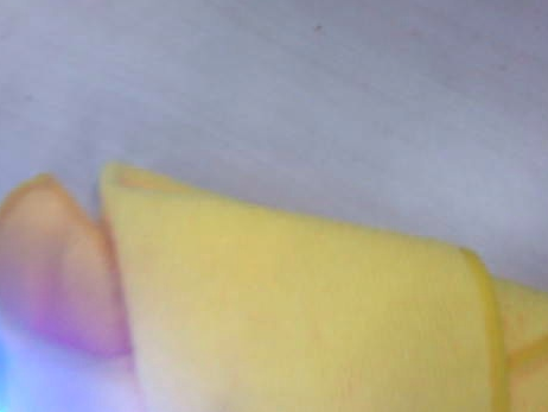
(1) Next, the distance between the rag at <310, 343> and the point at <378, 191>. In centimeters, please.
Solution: Close to 6.3cm.
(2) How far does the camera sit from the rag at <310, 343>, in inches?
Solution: It's about 7.6in away.
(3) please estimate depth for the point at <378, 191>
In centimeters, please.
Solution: It's roughly 20.8cm from the lens.
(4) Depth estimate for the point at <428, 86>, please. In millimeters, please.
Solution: 217mm.
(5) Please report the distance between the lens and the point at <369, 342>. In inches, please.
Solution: Approximately 7.6in.
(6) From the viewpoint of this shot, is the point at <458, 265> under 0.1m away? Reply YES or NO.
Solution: NO
